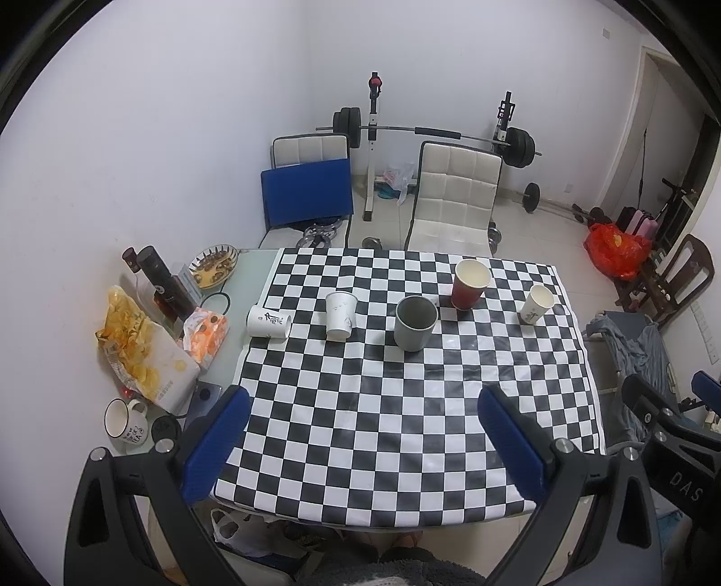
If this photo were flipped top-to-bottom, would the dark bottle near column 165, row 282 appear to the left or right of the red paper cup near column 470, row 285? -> Left.
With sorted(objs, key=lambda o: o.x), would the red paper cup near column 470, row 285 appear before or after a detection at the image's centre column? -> After.
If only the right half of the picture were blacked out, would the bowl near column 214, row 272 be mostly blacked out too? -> No.
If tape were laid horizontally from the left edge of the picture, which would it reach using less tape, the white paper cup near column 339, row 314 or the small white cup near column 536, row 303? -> The white paper cup.
